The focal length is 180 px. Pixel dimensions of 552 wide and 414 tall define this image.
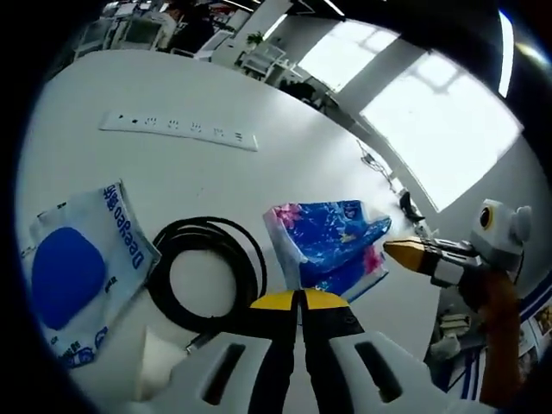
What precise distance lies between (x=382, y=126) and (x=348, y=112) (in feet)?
1.95

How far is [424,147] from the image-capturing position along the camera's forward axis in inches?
65.77

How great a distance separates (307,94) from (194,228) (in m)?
2.49

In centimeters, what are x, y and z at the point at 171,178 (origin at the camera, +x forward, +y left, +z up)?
(17.9, 14.5, 4.0)

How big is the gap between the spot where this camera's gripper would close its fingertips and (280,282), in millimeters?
78

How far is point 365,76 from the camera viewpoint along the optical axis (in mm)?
2094

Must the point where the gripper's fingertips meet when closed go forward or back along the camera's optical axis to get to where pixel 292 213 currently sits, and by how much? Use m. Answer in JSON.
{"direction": "forward", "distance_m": 0.038}

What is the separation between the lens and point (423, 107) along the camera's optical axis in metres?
1.59

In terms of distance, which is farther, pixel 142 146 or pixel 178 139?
pixel 178 139

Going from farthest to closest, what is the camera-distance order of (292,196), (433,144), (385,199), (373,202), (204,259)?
1. (433,144)
2. (385,199)
3. (373,202)
4. (292,196)
5. (204,259)

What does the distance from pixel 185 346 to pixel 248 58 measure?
311.6 cm

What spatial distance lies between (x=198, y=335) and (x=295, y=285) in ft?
0.30

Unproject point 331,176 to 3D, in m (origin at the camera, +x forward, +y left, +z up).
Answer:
(0.457, -0.097, 0.093)

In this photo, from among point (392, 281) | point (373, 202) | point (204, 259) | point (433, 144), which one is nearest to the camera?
point (204, 259)

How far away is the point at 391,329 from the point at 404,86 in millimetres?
2755

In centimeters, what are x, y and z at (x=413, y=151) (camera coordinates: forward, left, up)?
(177.8, -144.7, 74.1)

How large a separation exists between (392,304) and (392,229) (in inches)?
11.95

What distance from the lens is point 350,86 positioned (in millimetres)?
2299

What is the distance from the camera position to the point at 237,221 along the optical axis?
209 mm

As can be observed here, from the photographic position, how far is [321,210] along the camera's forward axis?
180 mm

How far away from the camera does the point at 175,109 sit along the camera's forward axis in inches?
9.63

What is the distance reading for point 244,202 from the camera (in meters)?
0.23

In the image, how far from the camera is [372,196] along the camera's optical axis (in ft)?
1.94

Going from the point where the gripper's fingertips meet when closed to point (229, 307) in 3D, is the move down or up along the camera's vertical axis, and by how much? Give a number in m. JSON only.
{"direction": "down", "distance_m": 0.037}

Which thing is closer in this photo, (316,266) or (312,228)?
(316,266)

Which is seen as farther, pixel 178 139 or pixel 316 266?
pixel 178 139

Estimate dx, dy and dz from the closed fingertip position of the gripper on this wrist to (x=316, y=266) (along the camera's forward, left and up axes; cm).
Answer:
(0.7, -1.9, 1.0)
